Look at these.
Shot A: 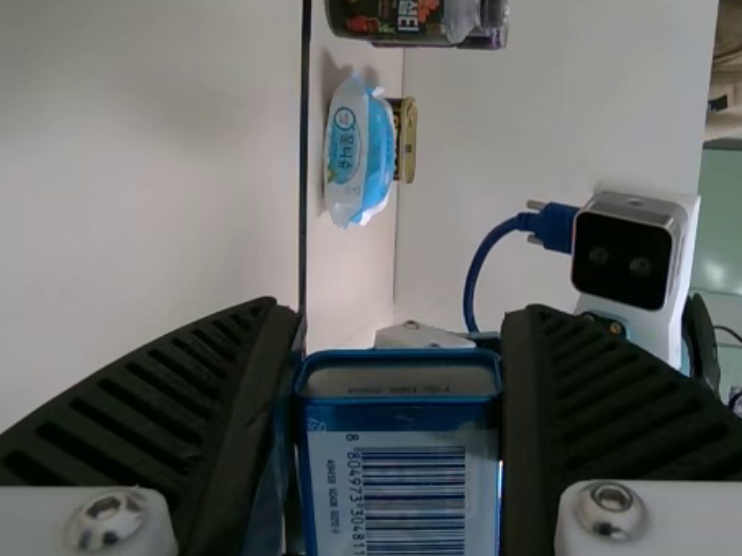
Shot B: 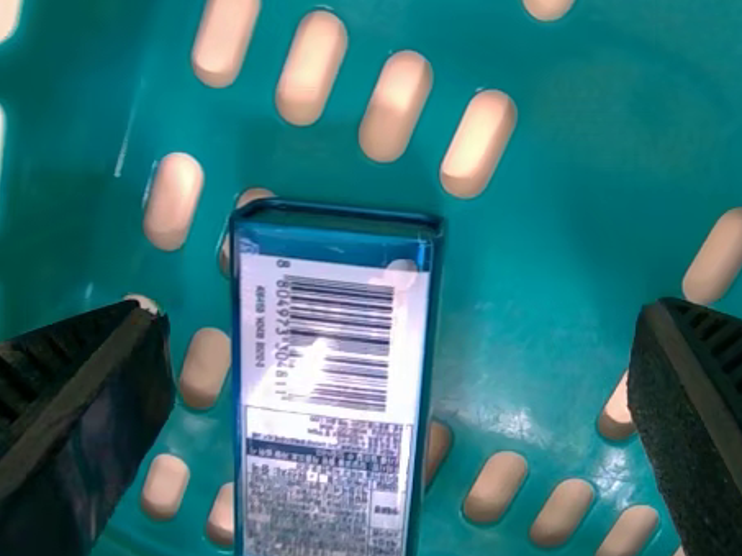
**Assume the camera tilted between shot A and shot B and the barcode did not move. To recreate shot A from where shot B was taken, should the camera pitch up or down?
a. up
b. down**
a

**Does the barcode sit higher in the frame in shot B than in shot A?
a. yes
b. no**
a

